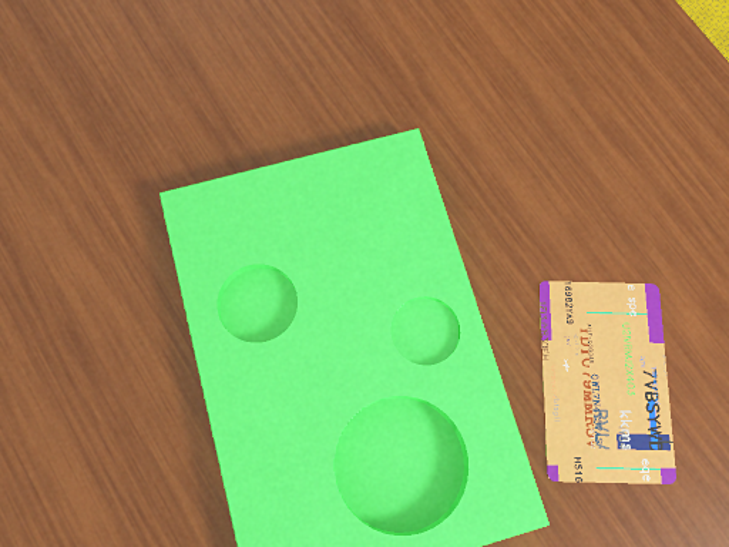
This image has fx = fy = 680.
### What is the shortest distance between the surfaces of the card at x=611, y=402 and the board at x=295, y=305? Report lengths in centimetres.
1

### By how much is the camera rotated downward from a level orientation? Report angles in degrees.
75

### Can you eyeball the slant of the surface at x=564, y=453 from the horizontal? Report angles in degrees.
0

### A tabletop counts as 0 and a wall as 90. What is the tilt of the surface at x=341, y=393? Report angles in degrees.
0

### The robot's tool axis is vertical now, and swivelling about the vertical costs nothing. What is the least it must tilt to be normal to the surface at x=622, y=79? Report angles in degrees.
0

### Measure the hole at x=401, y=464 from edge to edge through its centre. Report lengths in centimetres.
5

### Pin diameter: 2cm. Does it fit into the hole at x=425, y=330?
yes

